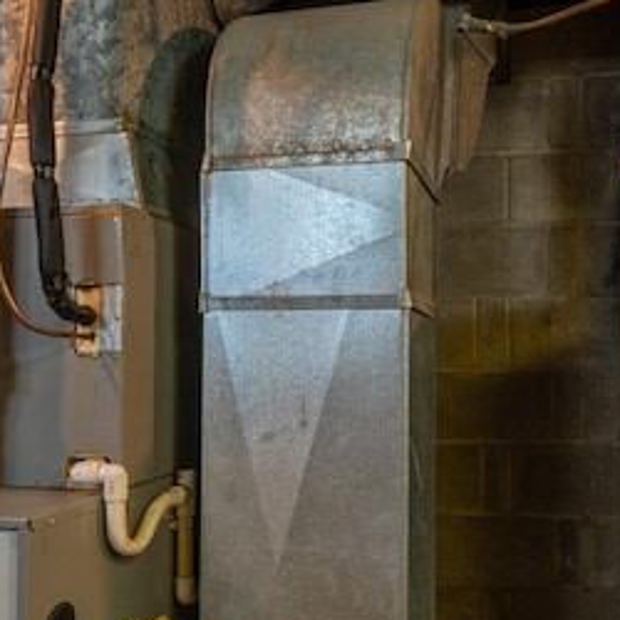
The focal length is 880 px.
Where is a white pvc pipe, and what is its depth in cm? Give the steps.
Pixel: (122, 497)
Opposite edges: (75, 462), (187, 603)
Span in the image = √((187 - 75)² + (603 - 462)²) = 180 px
Physical span ≈ 29.8 cm
Distance = focal length × physical span / span in the image = 880 × 29.8 / 180 = 145.7 cm
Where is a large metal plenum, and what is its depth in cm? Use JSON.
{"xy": [316, 430], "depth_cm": 151.9}
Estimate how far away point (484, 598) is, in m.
2.305
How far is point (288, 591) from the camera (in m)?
1.525
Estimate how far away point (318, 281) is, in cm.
151.8
